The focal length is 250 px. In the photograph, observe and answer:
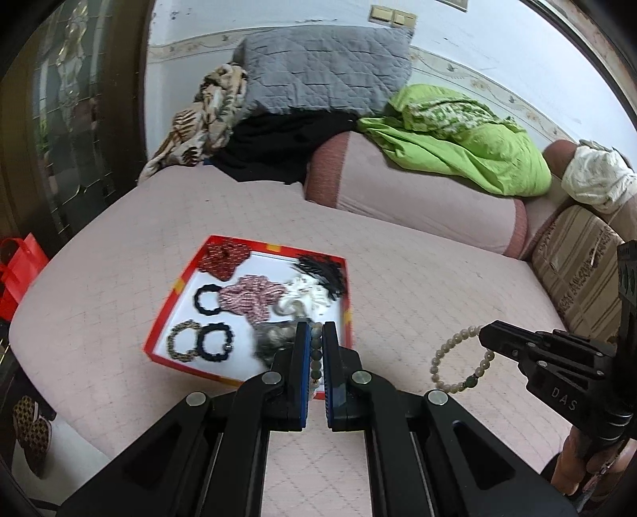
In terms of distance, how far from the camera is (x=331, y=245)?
20.71 inches

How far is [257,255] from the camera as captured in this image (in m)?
0.446

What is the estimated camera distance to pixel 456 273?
0.529 metres

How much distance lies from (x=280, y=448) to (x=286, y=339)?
0.132 metres

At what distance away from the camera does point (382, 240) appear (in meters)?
0.584

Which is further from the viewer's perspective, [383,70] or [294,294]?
[383,70]

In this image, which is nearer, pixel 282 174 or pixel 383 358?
pixel 383 358

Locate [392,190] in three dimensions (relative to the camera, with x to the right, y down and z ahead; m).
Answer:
(0.216, -0.215, 0.652)

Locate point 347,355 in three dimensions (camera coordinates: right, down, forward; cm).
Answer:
(1.2, 3.7, 9.5)

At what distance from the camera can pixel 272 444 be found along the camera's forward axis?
21.4 centimetres

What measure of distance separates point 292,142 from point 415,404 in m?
0.739

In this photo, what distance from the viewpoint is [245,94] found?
2.067 feet

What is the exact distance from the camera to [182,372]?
0.253m

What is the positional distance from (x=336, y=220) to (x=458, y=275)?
1.115 feet

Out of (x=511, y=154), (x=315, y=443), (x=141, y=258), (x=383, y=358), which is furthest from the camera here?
(x=511, y=154)

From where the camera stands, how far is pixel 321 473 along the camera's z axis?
0.195 m

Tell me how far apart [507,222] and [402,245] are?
443 millimetres

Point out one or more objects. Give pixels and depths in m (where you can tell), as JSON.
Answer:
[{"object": "pink bolster", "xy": [417, 191], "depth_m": 0.642}, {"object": "grey cushion", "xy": [326, 76], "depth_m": 0.599}, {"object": "red bag", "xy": [20, 271]}, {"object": "red tray", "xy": [172, 310], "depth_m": 0.309}, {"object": "beige bead bracelet", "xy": [457, 358]}]
